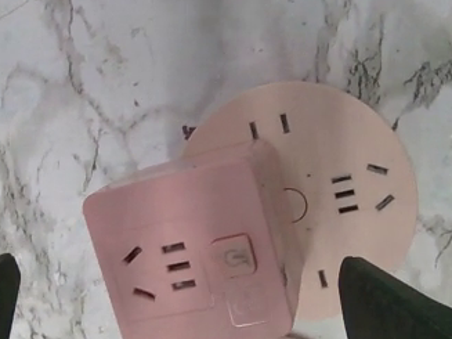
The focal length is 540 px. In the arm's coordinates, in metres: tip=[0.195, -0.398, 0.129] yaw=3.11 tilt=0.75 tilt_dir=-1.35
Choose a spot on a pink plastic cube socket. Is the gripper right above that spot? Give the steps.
Pink plastic cube socket: pixel (191, 267)
Spot straight below the gripper: (197, 248)
Gap right in the picture ≈ -0.002 m
Gap up in the picture ≈ -0.006 m
Picture right, in the arm's axes = (cos(yaw), sin(yaw)) = (cos(3.11), sin(3.11)) = (-1.000, 0.032)
Picture up, in the arm's axes = (-sin(yaw), cos(yaw)) = (-0.032, -1.000)
Move = gap right · picture right + gap up · picture up = -0.002 · (-1.000, 0.032) + (-0.006) · (-0.032, -1.000) = (0.002, 0.006) m
Target = tip + move = (0.195, -0.398) + (0.002, 0.006) = (0.197, -0.392) m
Distance to move = √(0.002² + 0.006²) = 0.006 m
Lined up (within 0.02 m)? 0.006 < 0.02, so yes
